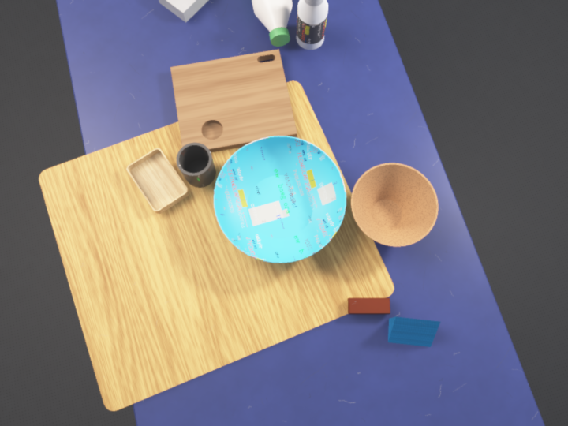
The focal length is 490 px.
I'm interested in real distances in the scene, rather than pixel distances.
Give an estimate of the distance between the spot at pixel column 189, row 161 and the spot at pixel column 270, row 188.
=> approximately 4.9 inches
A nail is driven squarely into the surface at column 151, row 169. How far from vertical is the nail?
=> approximately 0°
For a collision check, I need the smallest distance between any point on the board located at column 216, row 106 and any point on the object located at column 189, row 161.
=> approximately 0.2 inches
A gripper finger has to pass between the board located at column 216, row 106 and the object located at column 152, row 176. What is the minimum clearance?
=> approximately 0.9 inches
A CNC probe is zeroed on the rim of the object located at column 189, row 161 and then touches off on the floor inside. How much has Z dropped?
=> approximately 2.0 inches
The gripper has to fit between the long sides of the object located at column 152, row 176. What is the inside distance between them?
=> approximately 2.1 inches
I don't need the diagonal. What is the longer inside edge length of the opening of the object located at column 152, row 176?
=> approximately 3.2 inches
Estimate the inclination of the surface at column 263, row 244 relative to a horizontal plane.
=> approximately 29°
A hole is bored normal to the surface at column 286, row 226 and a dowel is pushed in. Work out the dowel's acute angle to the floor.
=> approximately 90°
